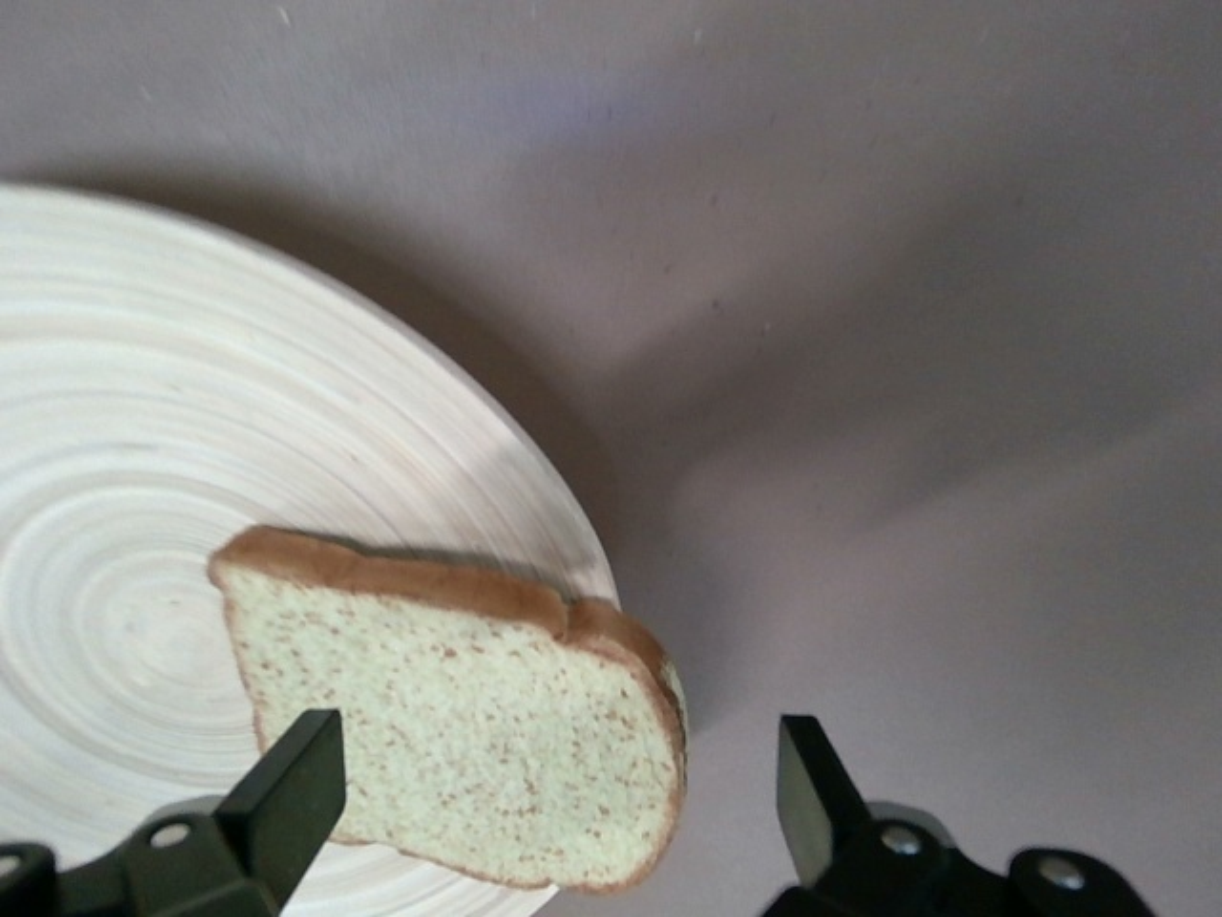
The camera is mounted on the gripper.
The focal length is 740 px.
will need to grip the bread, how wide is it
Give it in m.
Close to 0.141 m.

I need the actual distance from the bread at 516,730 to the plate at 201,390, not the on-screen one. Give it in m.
~0.128 m

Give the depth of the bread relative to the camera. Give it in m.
Somewhere near 0.210 m.

